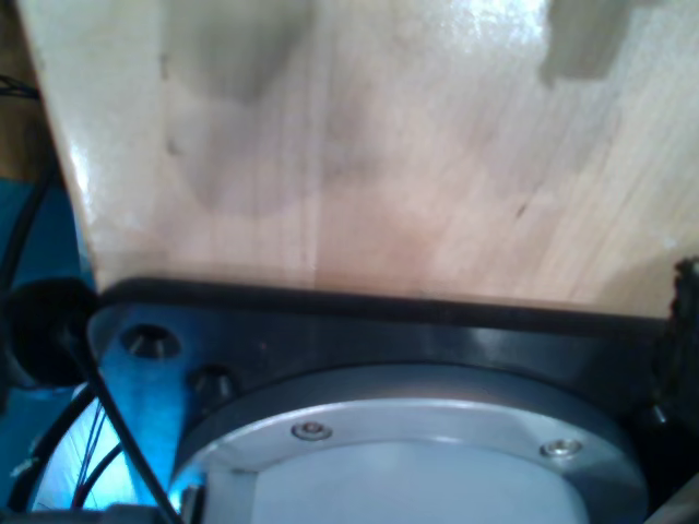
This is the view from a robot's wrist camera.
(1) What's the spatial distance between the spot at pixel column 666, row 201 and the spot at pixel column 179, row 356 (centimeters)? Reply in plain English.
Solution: 9.6 centimeters
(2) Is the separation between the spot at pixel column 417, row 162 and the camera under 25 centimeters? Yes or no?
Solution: Yes
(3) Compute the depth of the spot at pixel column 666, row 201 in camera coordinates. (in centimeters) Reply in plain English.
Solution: It's about 11.2 centimeters away.
